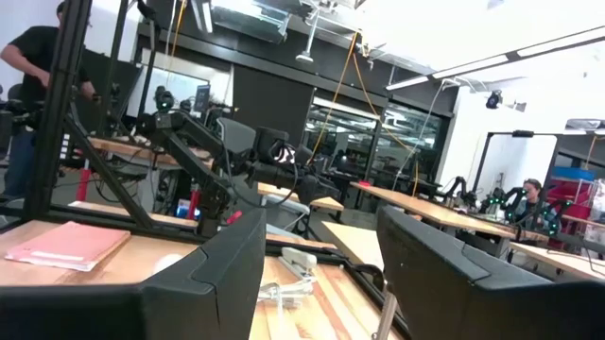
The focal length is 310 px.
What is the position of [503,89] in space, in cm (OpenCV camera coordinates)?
(314.5, -121.6, 474.4)

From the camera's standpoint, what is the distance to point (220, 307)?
6.0 cm

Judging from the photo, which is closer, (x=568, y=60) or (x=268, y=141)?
(x=268, y=141)

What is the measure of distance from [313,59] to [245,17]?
128.2 cm

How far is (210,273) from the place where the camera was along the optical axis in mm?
62

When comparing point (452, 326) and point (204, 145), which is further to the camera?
point (204, 145)

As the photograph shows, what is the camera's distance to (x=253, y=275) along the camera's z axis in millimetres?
87

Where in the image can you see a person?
(28, 86)

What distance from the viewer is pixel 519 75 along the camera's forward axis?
4.273 m

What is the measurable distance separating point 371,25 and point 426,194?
222.5 cm

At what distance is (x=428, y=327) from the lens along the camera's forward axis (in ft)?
0.248

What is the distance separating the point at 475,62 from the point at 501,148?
1358 millimetres

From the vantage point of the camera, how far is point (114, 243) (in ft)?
1.993

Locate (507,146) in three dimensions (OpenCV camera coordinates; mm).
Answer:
(2515, -253, 3728)

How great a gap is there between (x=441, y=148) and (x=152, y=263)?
5212mm

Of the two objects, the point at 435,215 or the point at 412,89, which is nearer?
the point at 435,215

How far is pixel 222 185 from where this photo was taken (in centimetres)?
72.2

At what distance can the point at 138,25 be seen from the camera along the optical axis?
3.646 metres
